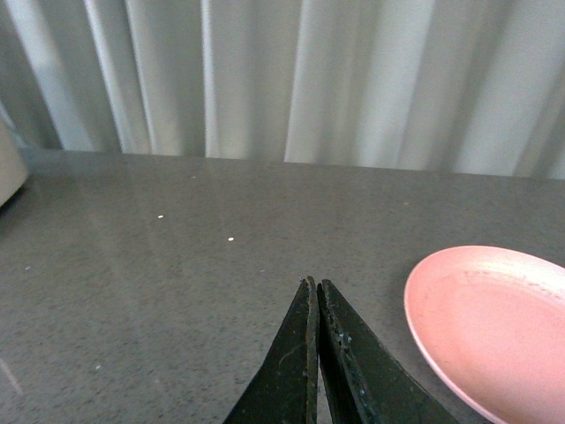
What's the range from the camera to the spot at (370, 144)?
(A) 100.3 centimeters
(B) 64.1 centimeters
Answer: (B)
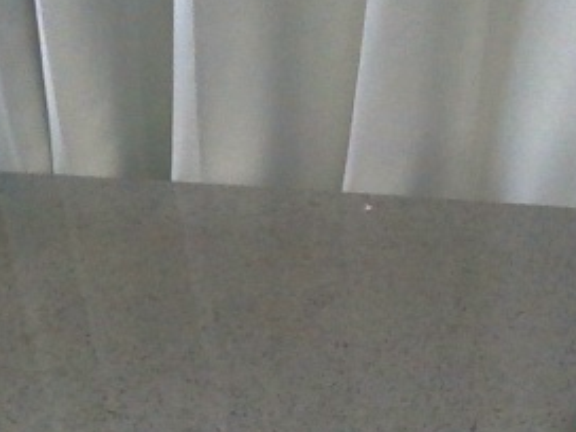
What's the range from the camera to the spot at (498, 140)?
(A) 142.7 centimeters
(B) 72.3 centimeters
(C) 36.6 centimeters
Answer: (B)
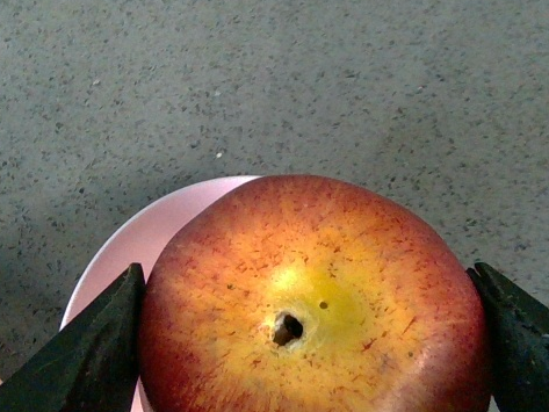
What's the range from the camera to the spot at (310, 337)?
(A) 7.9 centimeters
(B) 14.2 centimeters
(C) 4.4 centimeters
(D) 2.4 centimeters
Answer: (A)
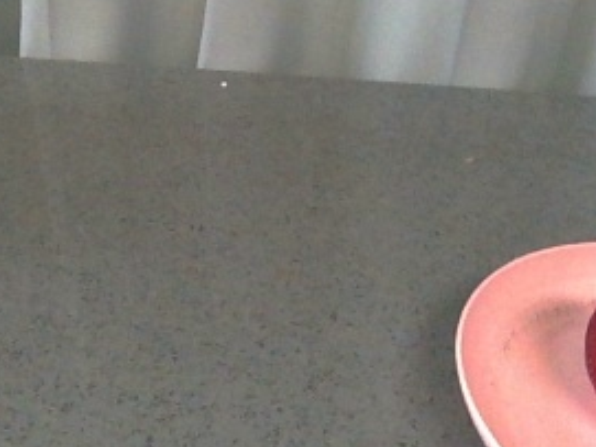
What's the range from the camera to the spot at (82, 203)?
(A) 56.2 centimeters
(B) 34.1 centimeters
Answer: (A)
